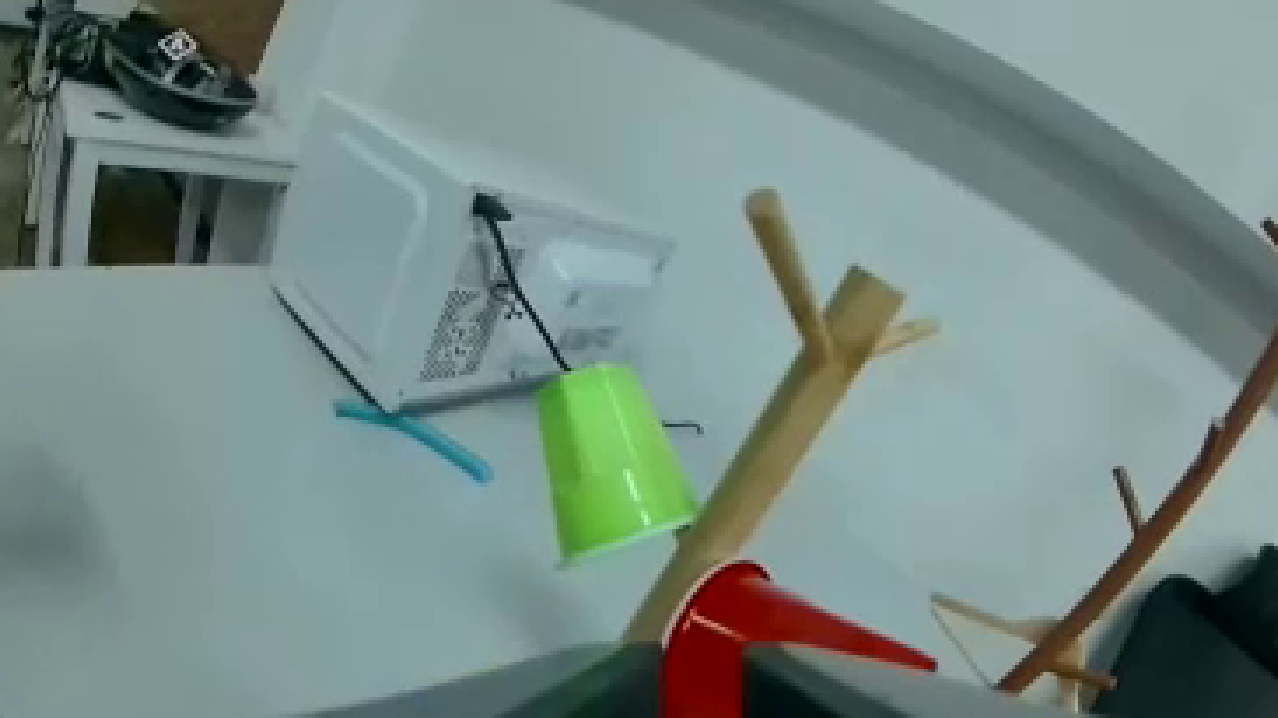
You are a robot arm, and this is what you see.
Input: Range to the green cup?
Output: Looks like 20.8 cm.
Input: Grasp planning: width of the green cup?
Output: Maybe 5.3 cm.
